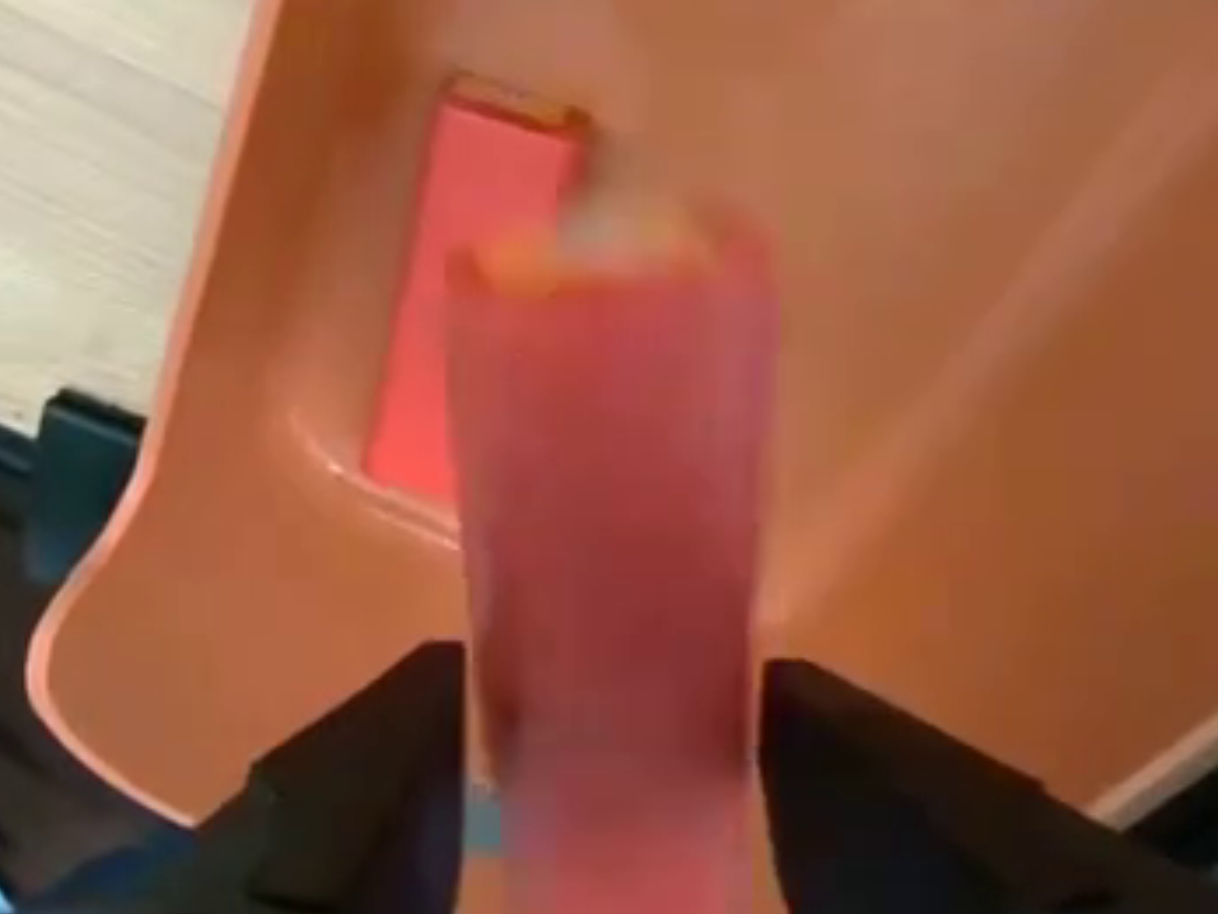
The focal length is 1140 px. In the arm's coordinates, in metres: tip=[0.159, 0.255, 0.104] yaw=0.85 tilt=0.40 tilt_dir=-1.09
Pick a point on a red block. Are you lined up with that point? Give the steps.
Red block: pixel (603, 551)
Where the gripper would land: (615, 681)
Gap right in the image ≈ -0.002 m
Gap up in the image ≈ 0.019 m
Image right, in the arm's axes = (cos(yaw), sin(yaw)) = (cos(0.85), sin(0.85)) = (0.660, 0.751)
Image up, in the arm's axes = (-sin(yaw), cos(yaw)) = (-0.751, 0.660)
Move = gap right × image right + gap up × image up = -0.002 × (0.660, 0.751) + 0.019 × (-0.751, 0.660) = (-0.016, 0.011) m
Target = tip + move = (0.159, 0.255) + (-0.016, 0.011) = (0.143, 0.266) m
Length of the move = √((-0.016)² + 0.011²) = 0.019 m
Lined up (within 0.02 m)? 0.019 < 0.02, so yes
